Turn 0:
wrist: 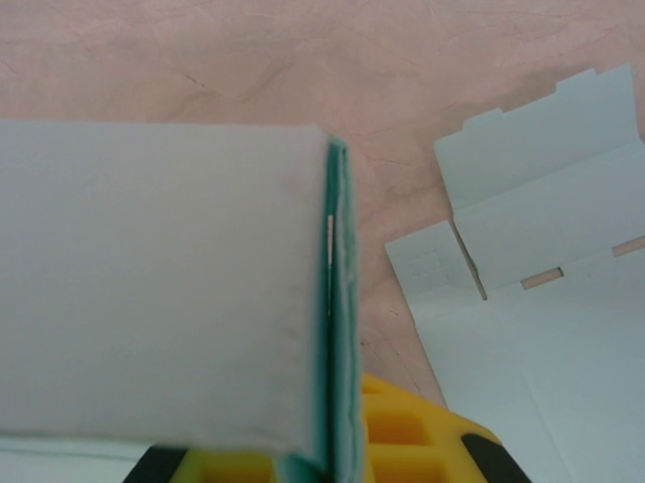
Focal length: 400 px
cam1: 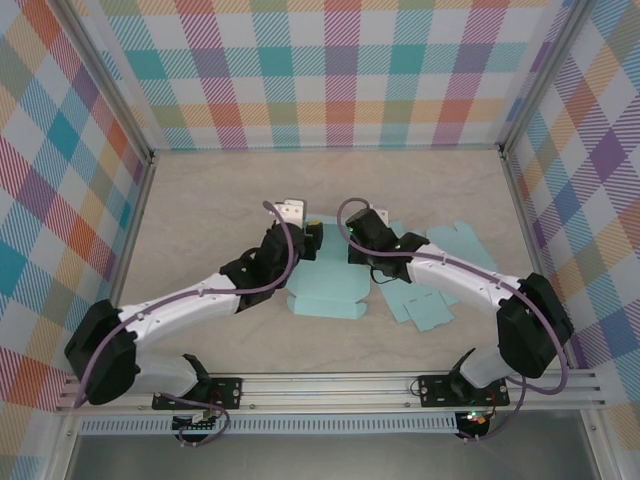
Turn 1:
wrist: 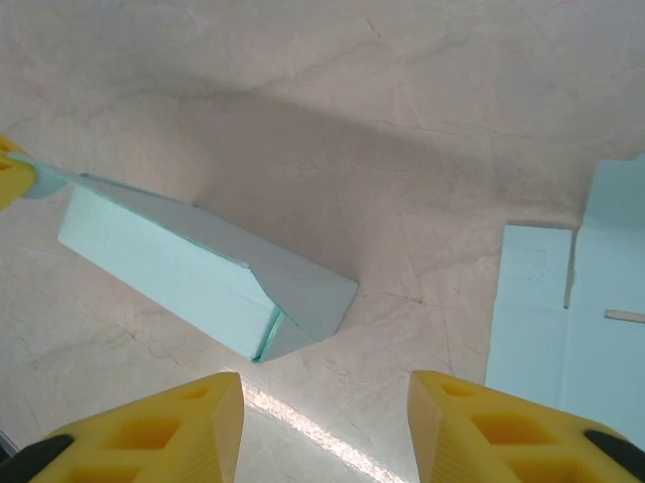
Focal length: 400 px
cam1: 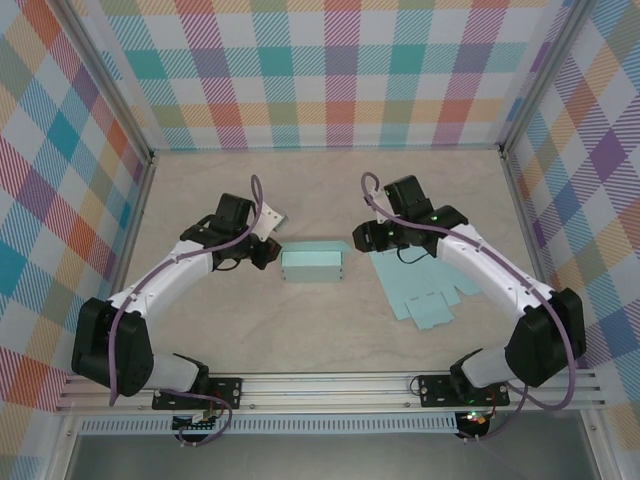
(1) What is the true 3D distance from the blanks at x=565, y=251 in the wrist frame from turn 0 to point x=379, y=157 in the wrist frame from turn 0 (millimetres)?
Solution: approx. 106 millimetres
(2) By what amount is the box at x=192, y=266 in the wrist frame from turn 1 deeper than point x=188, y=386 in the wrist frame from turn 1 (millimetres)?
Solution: approx. 107 millimetres
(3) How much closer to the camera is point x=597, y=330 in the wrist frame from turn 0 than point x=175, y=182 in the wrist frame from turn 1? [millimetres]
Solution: 148 millimetres
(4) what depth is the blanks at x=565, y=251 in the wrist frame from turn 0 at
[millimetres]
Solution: approx. 194 millimetres
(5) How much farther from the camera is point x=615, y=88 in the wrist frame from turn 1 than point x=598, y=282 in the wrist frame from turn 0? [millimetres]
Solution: 39 millimetres
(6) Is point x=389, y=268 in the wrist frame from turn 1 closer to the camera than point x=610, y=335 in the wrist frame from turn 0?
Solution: no
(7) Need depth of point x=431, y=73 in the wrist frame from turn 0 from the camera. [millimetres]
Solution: approx. 228 millimetres
